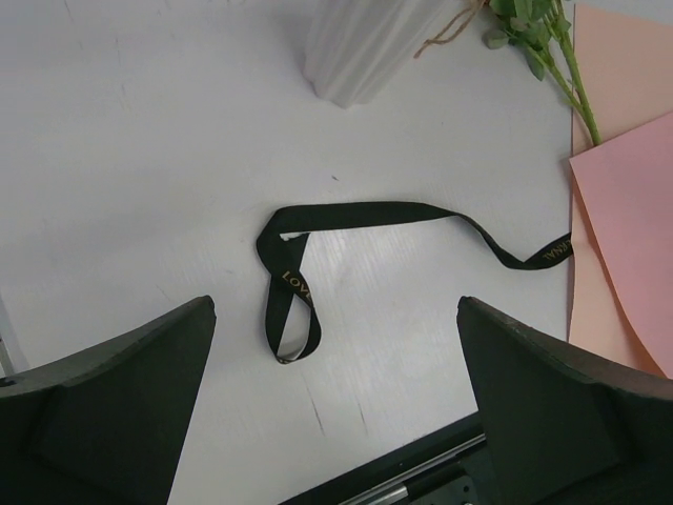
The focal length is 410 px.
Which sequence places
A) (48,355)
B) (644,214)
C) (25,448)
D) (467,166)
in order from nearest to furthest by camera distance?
(25,448) < (48,355) < (467,166) < (644,214)

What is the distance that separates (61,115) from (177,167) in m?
0.097

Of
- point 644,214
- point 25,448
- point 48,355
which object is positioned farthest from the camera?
point 644,214

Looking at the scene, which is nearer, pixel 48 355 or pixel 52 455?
pixel 52 455

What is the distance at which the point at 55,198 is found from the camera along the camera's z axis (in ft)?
1.091

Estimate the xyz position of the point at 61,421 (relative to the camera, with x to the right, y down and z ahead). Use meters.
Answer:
(-0.047, 0.027, 0.068)

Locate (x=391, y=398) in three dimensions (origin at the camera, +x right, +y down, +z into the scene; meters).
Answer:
(0.052, 0.137, 0.407)

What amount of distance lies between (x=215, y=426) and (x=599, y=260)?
44.5 centimetres

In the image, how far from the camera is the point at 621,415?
0.062 m

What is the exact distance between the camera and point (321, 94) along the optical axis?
0.377 meters

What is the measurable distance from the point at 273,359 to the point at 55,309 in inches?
7.27

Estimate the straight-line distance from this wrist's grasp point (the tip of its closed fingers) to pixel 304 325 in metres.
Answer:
0.241

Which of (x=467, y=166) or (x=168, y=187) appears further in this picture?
(x=467, y=166)

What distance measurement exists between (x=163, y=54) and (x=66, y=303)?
0.738 ft

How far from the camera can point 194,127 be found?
35.9cm

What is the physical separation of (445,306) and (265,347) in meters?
0.184

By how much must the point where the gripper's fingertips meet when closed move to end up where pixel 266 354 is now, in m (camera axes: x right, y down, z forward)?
(-0.064, 0.069, 0.227)

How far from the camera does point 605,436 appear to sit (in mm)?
66

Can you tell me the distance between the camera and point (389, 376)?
1.332 feet

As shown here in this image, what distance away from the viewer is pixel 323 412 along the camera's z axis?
0.390 metres

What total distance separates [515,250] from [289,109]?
0.899 ft

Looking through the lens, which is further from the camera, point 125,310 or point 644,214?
point 644,214

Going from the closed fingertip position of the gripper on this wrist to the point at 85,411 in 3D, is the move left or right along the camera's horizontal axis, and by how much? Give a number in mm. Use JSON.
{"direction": "left", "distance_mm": 45}

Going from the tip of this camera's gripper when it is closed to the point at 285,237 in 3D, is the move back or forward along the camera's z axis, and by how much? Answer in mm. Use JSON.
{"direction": "forward", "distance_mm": 230}

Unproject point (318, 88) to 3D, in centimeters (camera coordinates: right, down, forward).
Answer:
(-1.9, -15.3, 37.1)

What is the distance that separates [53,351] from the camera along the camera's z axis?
33.3 centimetres

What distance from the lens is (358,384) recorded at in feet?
1.306
